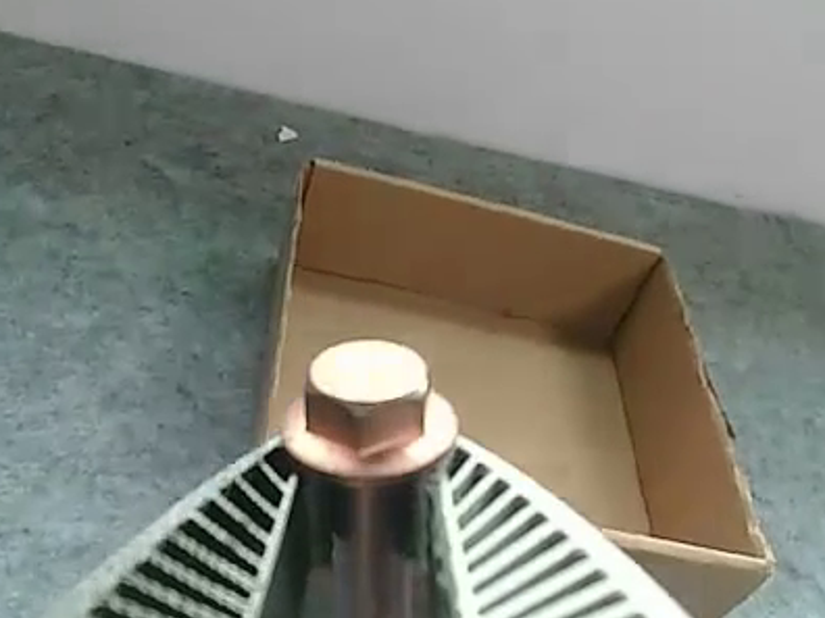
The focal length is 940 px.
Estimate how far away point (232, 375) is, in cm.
33.4
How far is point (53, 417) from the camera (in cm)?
29.8
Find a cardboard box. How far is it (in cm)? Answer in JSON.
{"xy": [548, 323], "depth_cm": 40.5}
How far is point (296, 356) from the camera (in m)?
0.346
